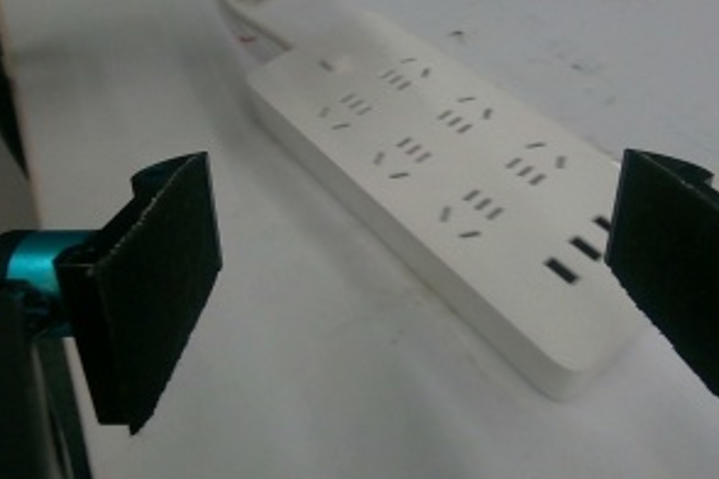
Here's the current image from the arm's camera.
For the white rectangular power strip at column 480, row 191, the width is 8.9 centimetres.
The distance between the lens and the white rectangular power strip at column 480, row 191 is 21.8 centimetres.
